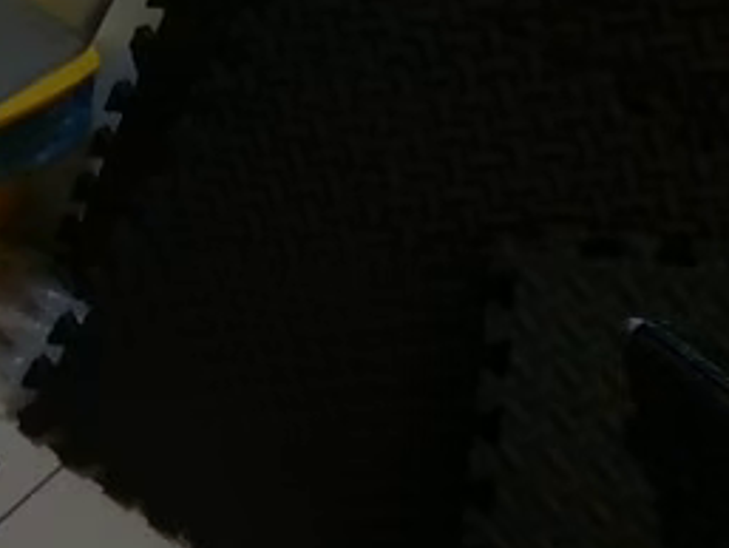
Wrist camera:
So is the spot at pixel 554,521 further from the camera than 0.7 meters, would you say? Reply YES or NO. YES
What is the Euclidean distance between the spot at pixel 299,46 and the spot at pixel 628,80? about 0.26 meters
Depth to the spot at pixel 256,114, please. about 0.96 meters
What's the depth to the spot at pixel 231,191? about 0.98 meters
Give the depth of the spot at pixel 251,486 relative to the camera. about 1.03 meters
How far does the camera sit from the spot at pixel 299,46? about 0.95 meters
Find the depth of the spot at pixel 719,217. about 0.92 meters
